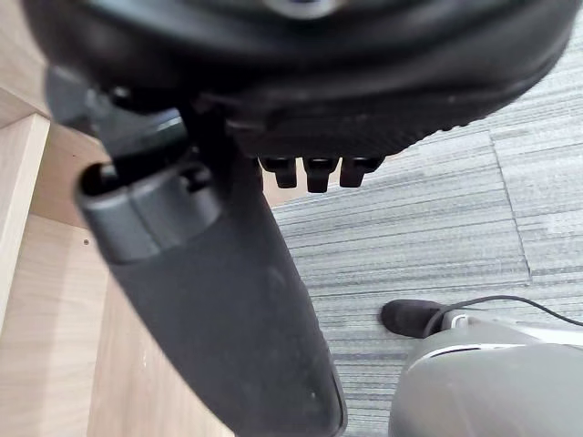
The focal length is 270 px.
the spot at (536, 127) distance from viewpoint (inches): 23
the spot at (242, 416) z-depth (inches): 3
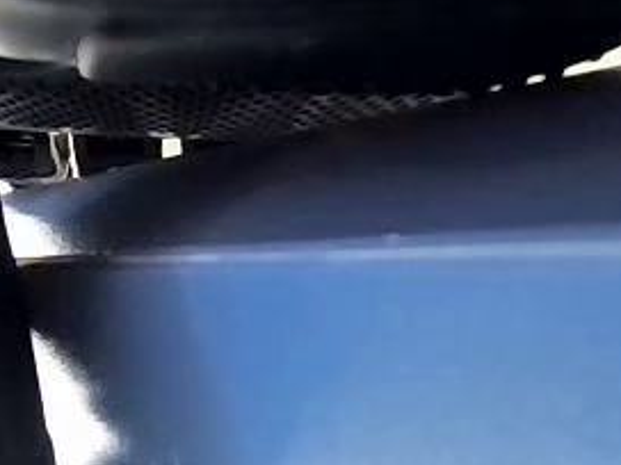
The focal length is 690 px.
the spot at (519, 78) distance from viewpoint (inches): 3
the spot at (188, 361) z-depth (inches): 2
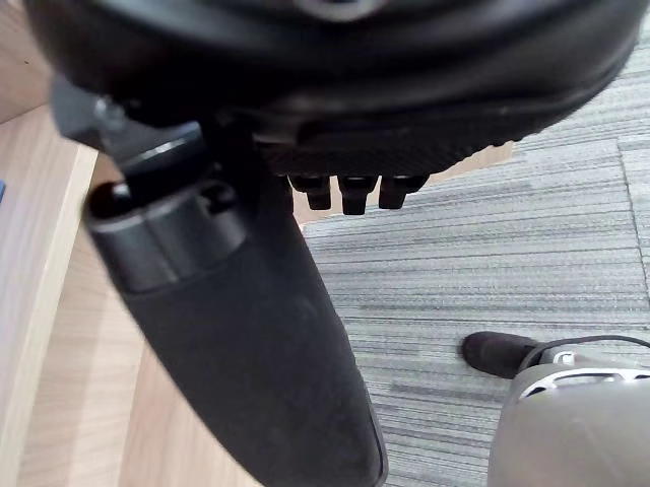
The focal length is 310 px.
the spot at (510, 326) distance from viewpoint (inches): 21
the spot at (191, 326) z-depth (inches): 2
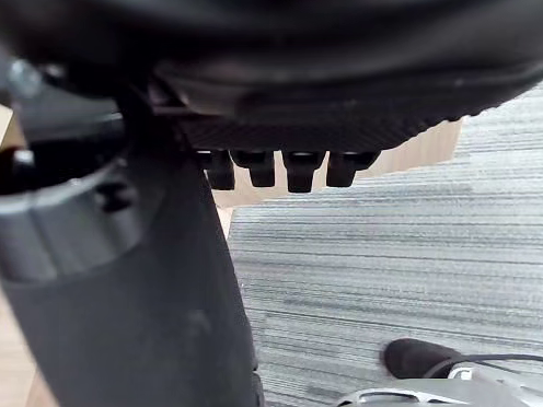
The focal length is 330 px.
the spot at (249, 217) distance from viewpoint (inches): 29
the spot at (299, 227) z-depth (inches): 27
